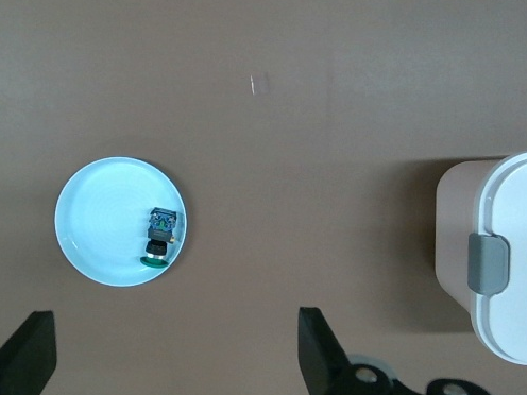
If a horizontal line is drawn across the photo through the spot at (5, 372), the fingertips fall above it.
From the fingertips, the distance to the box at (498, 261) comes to 17 in.
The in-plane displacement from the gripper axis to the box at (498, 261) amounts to 13 in right and 3 in down.
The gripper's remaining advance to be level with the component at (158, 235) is 16 in.
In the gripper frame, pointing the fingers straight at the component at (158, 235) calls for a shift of 2 in left and 3 in down.
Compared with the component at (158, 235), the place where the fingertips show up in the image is lower.
